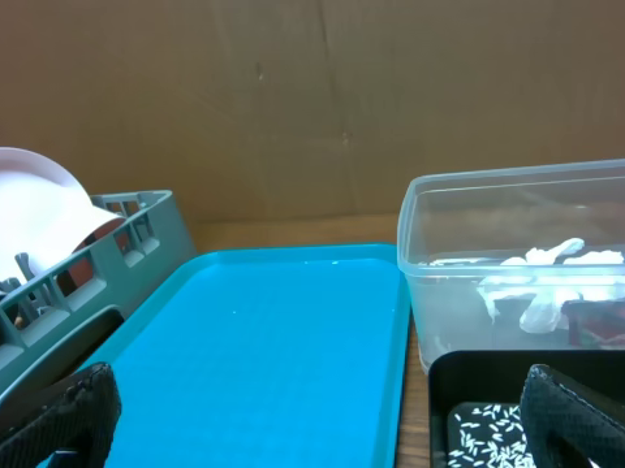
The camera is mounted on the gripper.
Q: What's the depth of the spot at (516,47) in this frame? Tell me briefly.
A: Around 49.0 centimetres.
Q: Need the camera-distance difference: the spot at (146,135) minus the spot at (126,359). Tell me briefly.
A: Something like 27.3 centimetres.
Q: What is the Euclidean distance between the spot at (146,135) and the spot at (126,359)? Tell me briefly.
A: approx 40.7 centimetres
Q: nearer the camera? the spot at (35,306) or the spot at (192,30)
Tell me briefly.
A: the spot at (35,306)
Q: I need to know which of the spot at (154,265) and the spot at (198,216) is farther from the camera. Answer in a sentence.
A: The farther one is the spot at (198,216).
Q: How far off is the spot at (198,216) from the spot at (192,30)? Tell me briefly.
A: Around 30.1 centimetres.
